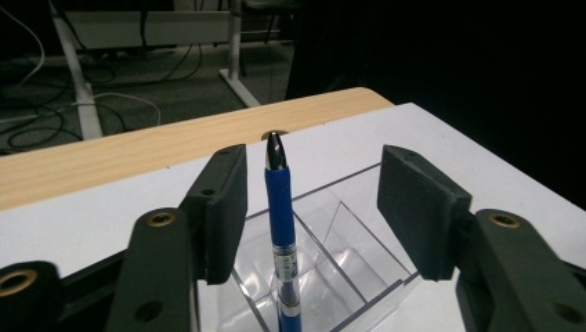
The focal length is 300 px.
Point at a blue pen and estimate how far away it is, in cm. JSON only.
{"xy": [277, 176], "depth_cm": 11.0}
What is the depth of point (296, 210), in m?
0.167
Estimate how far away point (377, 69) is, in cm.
123.4
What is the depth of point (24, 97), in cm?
137.9
